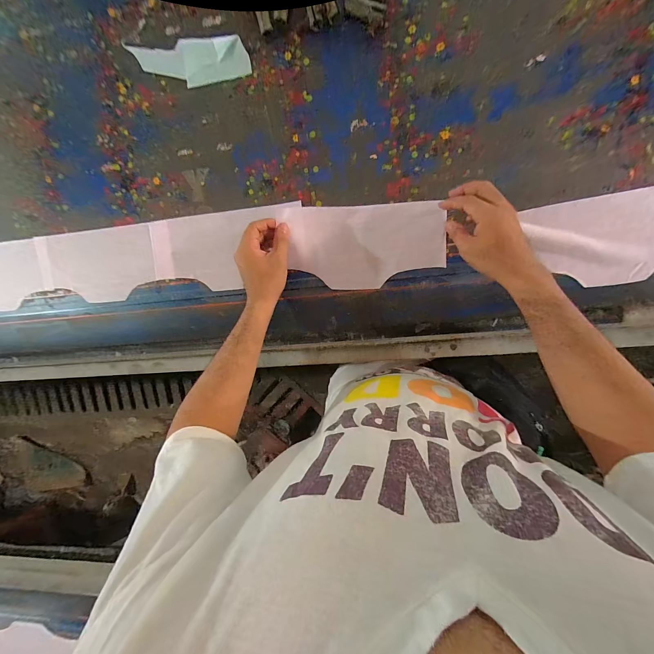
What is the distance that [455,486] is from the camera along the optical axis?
0.25 metres

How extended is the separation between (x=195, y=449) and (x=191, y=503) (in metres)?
0.09

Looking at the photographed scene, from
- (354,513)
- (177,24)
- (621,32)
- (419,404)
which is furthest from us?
(177,24)

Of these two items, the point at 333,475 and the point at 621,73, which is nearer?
the point at 333,475

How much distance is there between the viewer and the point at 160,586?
7.35 inches

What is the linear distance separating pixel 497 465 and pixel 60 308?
0.80m

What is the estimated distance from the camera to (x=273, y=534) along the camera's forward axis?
21.4cm

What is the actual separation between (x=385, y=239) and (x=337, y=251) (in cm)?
8.2

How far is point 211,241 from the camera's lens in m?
0.51

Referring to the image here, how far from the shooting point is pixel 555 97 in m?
0.44

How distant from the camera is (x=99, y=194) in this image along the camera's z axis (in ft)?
1.83

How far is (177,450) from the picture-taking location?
0.34 m

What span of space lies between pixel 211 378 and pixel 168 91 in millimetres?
520

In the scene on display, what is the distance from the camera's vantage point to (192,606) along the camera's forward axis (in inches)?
6.90

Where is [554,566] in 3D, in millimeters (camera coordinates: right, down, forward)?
(140, 148, 181)

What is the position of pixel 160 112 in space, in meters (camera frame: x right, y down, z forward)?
(-0.300, -0.388, 0.530)

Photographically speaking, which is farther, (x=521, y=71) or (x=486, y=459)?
(x=521, y=71)

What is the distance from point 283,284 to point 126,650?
1.296 feet

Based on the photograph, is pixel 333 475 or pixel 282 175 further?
pixel 282 175

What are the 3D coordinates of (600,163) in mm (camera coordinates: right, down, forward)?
(412, -247, 443)

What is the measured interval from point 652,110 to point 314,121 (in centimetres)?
49.9

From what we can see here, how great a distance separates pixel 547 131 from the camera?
0.45 meters

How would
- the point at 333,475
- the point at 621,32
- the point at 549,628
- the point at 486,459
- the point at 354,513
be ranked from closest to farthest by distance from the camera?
the point at 549,628, the point at 354,513, the point at 333,475, the point at 486,459, the point at 621,32
